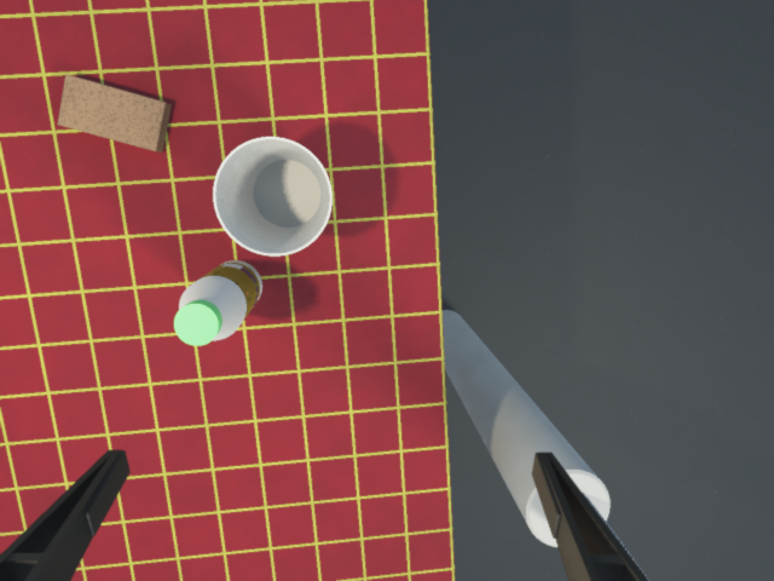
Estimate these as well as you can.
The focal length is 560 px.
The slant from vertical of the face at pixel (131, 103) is 90 degrees.
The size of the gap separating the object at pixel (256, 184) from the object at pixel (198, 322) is 1.3 inches.
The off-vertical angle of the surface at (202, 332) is 90 degrees.
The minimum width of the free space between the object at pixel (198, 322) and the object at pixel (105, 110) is 4.4 inches.
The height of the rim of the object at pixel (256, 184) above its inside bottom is 4.0 inches.
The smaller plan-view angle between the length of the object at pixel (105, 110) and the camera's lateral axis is 15 degrees.
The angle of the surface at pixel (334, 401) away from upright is 90 degrees.
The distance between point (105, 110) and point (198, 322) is 8.8 inches.
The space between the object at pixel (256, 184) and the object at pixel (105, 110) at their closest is 3.2 inches.
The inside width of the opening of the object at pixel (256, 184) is 3.3 inches.
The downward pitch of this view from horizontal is 78 degrees.
